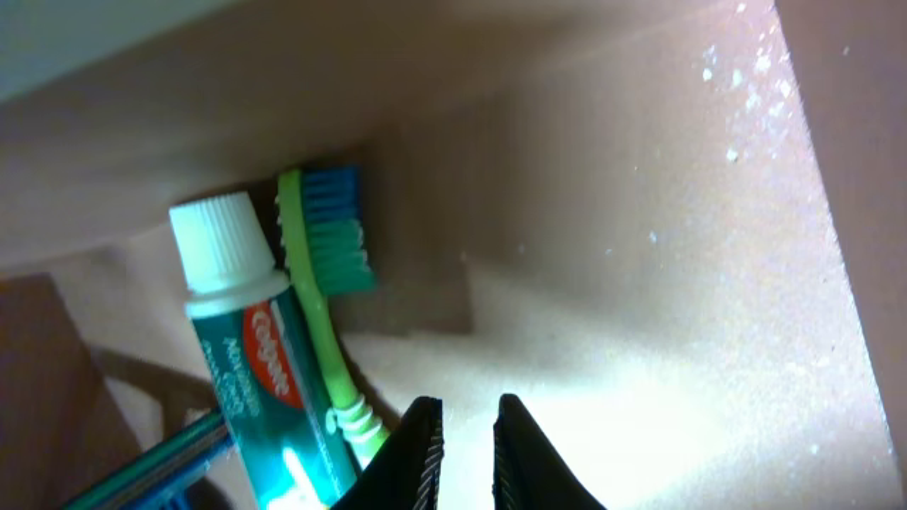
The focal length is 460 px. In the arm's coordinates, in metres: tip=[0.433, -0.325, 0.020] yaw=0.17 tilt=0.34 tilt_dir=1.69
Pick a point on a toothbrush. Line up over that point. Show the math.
Toothbrush: at (329, 268)
Going straight down, the gripper lands at: (451, 374)
Error right in the picture ≈ -0.029 m
Error up in the picture ≈ 0.029 m
Picture right, in the arm's axes = (cos(yaw), sin(yaw)) = (cos(0.17), sin(0.17)) = (0.986, 0.169)
Picture up, in the arm's axes = (-sin(yaw), cos(yaw)) = (-0.169, 0.986)
Move = error right × picture right + error up × picture up = -0.029 × (0.986, 0.169) + 0.029 × (-0.169, 0.986) = (-0.033, 0.024) m
Goal = tip + move = (0.433, -0.325) + (-0.033, 0.024) = (0.400, -0.301) m
Distance to move = √((-0.033)² + 0.024²) = 0.041 m
Already lined up (within 0.02 m)? 0.041 ≥ 0.02, so no
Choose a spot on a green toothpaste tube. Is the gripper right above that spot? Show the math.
Green toothpaste tube: at (244, 312)
Going straight down, the gripper lands at: (451, 374)
Error right in the picture ≈ -0.044 m
Error up in the picture ≈ 0.022 m
Picture right, in the arm's axes = (cos(yaw), sin(yaw)) = (cos(0.17), sin(0.17)) = (0.986, 0.169)
Picture up, in the arm's axes = (-sin(yaw), cos(yaw)) = (-0.169, 0.986)
Move = error right × picture right + error up × picture up = -0.044 × (0.986, 0.169) + 0.022 × (-0.169, 0.986) = (-0.047, 0.014) m
Goal = tip + move = (0.433, -0.325) + (-0.047, 0.014) = (0.386, -0.311) m
Distance to move = √((-0.047)² + 0.014²) = 0.049 m
Lined up (within 0.02 m)? 0.049 ≥ 0.02, so no
